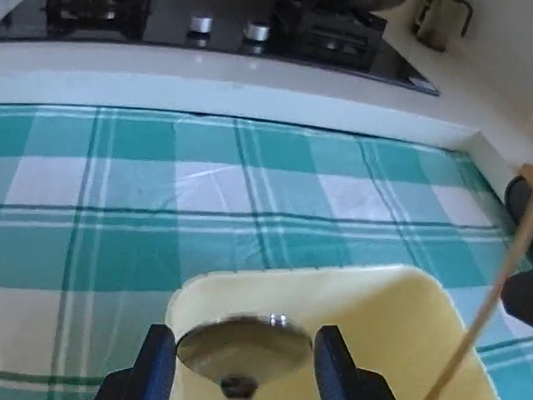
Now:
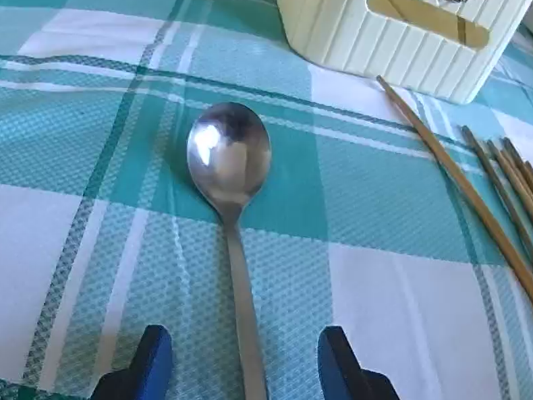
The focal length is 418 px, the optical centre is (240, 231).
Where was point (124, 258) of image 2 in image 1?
out of view
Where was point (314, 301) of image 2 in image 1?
out of view
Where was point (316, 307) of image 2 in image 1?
out of view
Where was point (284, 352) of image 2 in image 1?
out of view
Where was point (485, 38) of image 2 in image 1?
out of view
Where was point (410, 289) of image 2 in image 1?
out of view
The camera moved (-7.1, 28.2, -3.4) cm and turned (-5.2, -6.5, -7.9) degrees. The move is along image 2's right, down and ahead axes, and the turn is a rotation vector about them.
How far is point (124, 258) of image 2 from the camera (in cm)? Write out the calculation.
Same point in image 1: out of view, so can't triangulate
Depth by eye ≈ 14.1 cm
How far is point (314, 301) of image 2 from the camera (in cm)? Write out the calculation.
Same point in image 1: out of view, so can't triangulate
Depth by eye ≈ 14.8 cm
